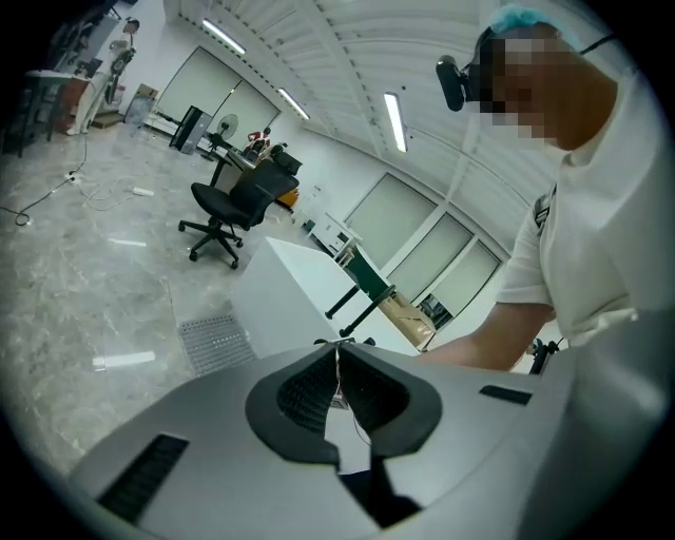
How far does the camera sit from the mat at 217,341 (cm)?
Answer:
73.6 centimeters
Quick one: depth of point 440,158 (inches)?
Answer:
88.5 inches
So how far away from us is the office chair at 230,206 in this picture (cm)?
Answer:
109.3 centimeters
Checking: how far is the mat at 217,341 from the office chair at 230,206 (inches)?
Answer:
39.1 inches
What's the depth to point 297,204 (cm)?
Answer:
453.9 centimeters
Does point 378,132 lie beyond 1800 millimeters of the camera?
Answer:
yep
